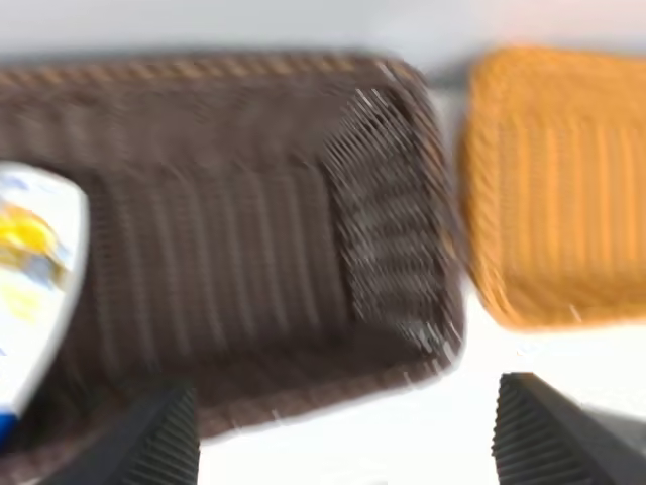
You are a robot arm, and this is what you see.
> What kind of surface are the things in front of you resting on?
They are resting on a plain white surface.
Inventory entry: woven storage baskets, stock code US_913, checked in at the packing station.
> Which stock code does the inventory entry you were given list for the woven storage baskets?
The stock code listed is US_913.
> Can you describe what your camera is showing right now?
A blurry view shows a dark brown basket with a white, yellow and blue item partly visible at its left, an orange basket to the right, and two dark gripper fingers at the bottom.
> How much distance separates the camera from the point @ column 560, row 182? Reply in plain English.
The depth of the point @ column 560, row 182 is 19.3 inches.
